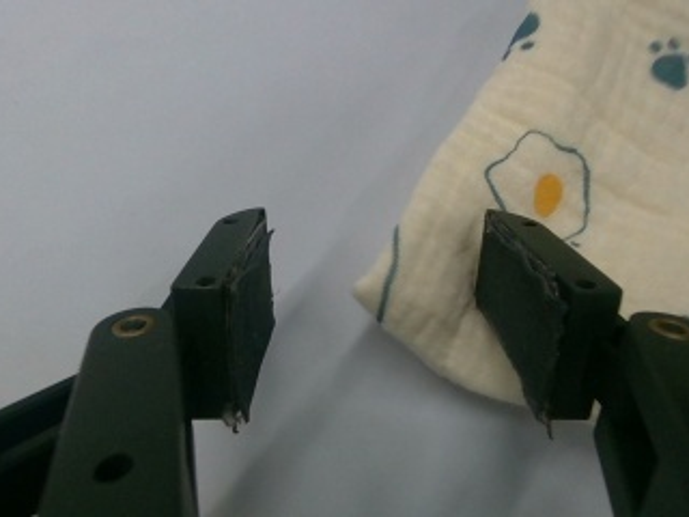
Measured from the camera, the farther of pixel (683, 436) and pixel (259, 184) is pixel (259, 184).
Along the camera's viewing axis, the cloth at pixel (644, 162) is 12.4 centimetres out.
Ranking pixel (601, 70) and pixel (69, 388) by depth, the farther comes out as pixel (601, 70).
